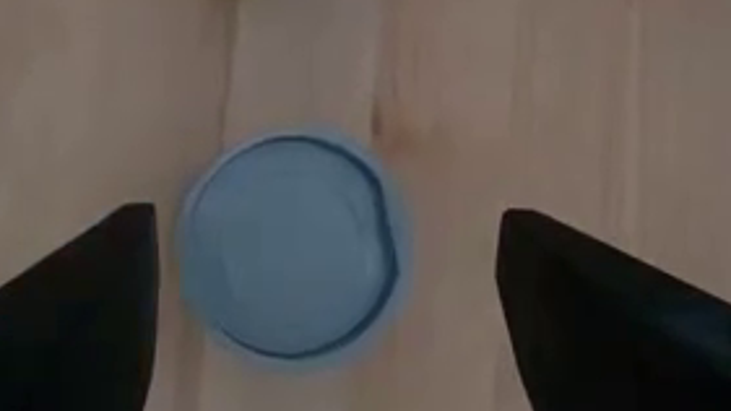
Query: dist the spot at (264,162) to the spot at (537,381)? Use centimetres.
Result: About 14.1 centimetres
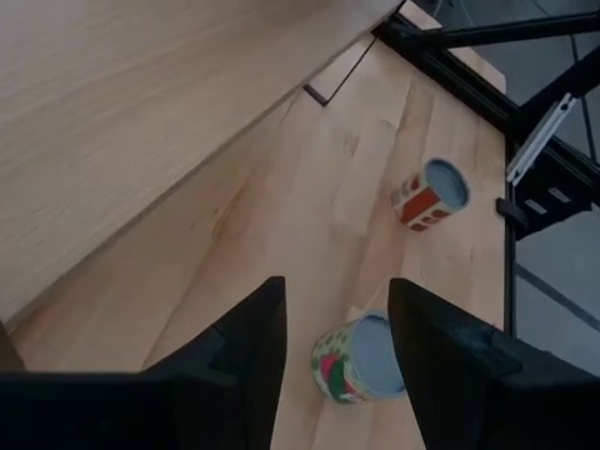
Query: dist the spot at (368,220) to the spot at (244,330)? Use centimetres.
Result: About 37.2 centimetres
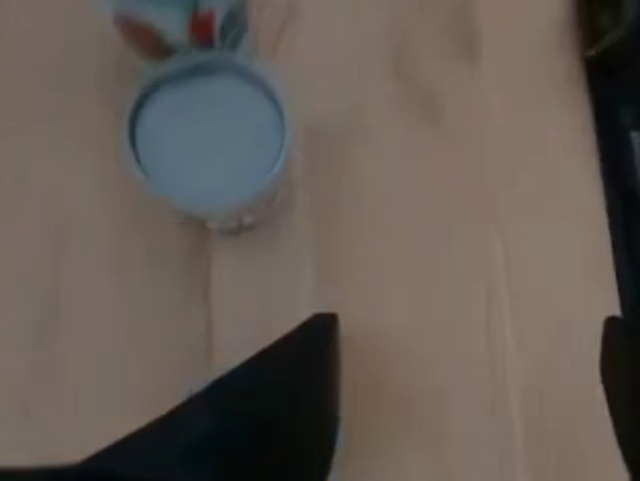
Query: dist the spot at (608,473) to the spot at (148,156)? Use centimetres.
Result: About 24.8 centimetres
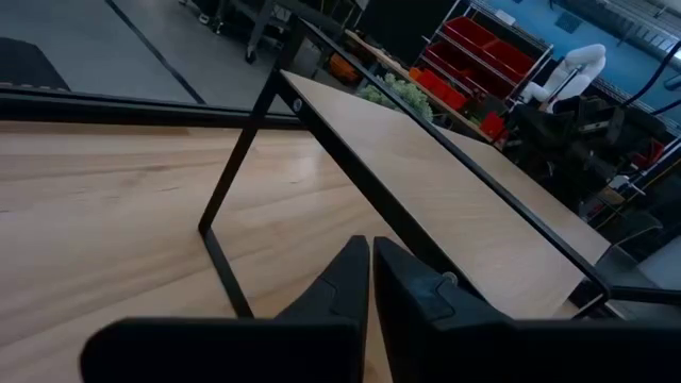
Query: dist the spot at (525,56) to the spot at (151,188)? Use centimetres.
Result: About 383.1 centimetres
